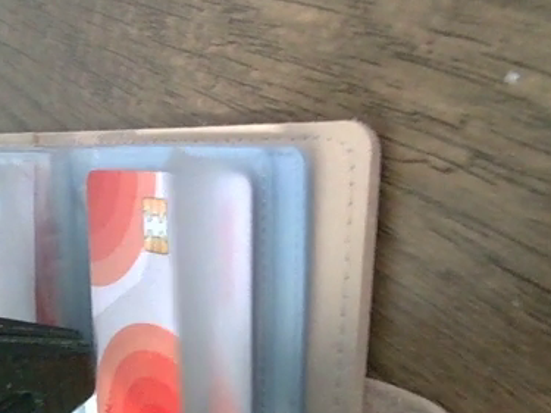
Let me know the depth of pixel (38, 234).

14.3 centimeters

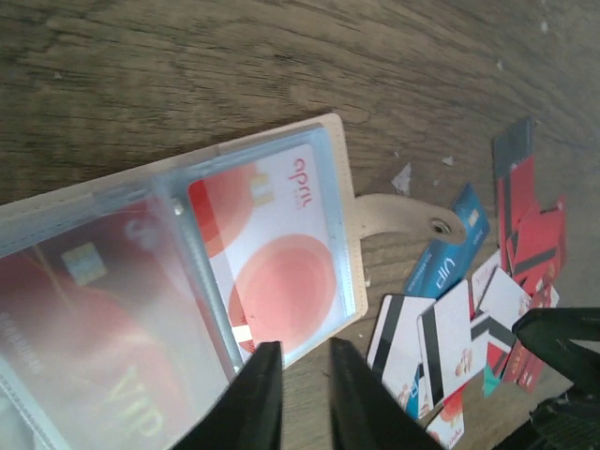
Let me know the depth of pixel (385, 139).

18.4 centimeters

